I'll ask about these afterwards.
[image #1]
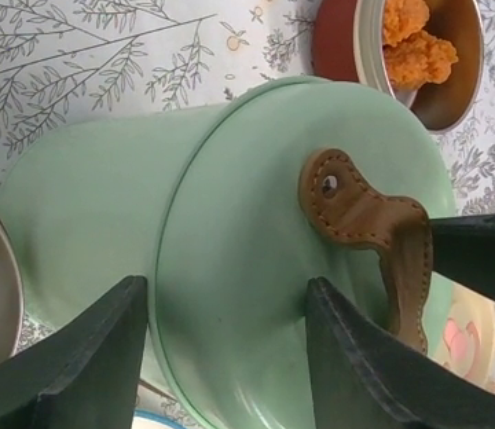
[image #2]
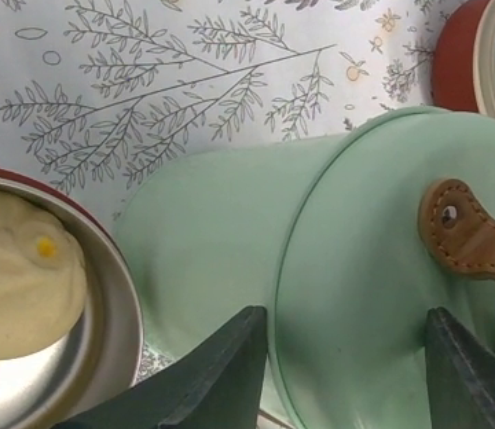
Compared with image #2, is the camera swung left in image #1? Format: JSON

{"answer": "no"}

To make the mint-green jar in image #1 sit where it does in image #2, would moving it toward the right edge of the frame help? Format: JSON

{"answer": "yes"}

